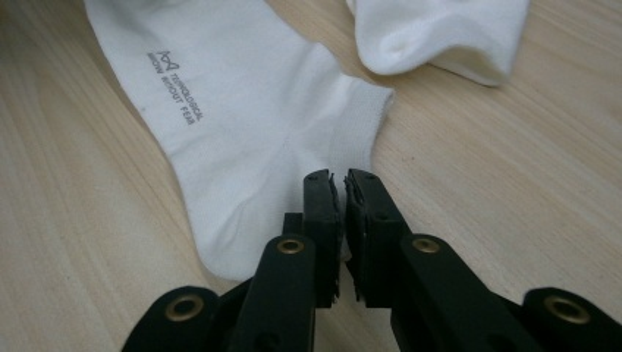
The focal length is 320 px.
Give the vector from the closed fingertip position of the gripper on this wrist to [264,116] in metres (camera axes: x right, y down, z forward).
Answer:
(-0.026, -0.032, 0.011)

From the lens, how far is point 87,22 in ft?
0.531

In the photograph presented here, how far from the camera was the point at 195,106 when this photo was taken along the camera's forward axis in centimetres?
12.7

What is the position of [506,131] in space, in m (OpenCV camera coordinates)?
(0.081, -0.019, 0.130)

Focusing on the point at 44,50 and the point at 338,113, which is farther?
the point at 44,50

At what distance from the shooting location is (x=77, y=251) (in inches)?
4.47

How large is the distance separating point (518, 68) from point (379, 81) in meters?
0.064

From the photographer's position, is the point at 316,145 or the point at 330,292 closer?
the point at 330,292

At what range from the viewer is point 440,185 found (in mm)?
120

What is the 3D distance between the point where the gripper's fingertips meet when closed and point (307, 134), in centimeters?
2.6

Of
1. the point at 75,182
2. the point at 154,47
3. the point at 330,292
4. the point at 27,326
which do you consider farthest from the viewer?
the point at 154,47

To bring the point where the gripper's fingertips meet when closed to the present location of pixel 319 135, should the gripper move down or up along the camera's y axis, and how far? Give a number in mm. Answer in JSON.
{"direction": "up", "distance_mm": 23}

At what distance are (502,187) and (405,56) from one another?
66 millimetres

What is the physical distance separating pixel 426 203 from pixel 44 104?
0.168 m

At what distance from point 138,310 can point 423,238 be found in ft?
0.309

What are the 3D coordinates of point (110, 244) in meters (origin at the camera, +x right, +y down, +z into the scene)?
(-0.072, 0.024, 0.114)

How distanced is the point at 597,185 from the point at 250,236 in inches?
5.09

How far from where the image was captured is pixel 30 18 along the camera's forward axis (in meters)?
0.163

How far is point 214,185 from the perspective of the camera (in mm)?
106

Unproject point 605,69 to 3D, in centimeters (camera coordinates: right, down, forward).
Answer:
(13.2, -4.8, 14.1)

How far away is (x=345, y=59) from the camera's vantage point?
144mm

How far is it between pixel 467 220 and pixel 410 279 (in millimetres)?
63

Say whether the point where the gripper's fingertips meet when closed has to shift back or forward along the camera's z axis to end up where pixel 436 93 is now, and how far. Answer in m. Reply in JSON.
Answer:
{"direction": "forward", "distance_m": 0.026}

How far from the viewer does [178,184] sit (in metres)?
0.114

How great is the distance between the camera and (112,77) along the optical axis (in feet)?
0.470

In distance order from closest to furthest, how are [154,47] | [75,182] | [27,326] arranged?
[27,326] → [75,182] → [154,47]

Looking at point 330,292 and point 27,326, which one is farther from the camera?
point 27,326
